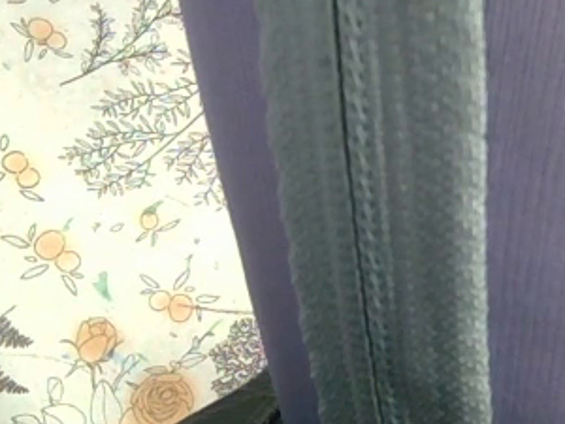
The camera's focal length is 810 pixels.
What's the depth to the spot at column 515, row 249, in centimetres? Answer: 6.7
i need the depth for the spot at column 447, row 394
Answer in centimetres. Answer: 7.2
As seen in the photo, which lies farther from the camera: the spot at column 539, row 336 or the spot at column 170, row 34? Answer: spot at column 170, row 34
